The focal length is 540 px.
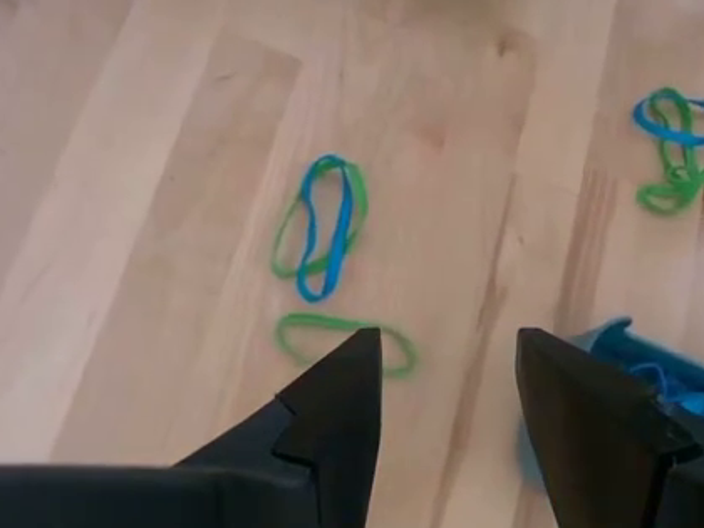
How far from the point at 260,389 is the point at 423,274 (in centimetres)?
10.7

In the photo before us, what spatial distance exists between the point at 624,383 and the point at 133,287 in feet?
0.817

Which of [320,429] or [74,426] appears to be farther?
[74,426]

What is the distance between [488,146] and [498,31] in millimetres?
81

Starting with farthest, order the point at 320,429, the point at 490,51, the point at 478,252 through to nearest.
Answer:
the point at 490,51 > the point at 478,252 > the point at 320,429

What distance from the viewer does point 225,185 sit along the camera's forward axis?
0.968 ft

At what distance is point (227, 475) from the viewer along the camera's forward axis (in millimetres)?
37

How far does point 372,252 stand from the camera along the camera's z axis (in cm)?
30.3

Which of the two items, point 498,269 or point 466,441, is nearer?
point 466,441

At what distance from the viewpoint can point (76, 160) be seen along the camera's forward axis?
0.284m

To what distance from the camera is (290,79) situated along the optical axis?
312 millimetres

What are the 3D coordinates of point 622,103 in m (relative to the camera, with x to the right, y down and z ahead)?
(0.184, -0.110, 0.353)

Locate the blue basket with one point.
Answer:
[691,404]

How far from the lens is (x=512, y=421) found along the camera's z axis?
30.0cm

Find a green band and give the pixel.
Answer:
(337,337)

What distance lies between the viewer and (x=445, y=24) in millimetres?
338

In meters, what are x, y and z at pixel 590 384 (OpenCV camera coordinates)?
(0.035, 0.018, 0.076)

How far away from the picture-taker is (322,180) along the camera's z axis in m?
0.305

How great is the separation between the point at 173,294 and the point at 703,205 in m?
0.342
